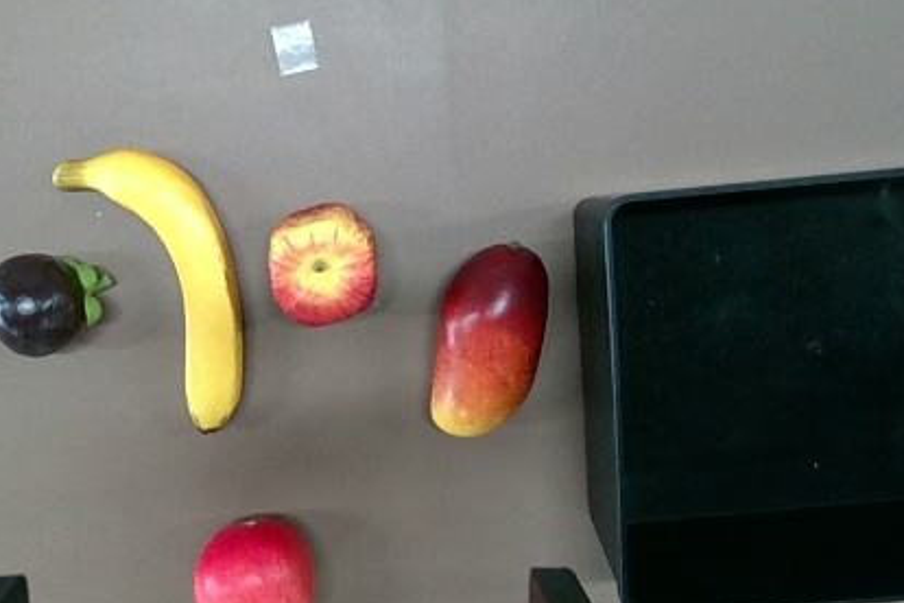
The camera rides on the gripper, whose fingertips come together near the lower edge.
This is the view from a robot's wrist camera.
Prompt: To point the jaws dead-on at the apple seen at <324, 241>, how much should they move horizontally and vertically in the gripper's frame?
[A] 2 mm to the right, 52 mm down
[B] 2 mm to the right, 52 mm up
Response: [B]

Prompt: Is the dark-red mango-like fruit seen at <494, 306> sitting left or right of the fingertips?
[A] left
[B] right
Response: [B]

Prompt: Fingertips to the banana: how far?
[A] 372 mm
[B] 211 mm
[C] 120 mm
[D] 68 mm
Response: [A]

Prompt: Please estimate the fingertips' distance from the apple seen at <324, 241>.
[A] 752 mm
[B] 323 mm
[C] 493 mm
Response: [B]

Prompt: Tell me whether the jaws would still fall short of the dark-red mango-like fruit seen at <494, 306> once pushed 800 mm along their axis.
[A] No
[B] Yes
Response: [A]

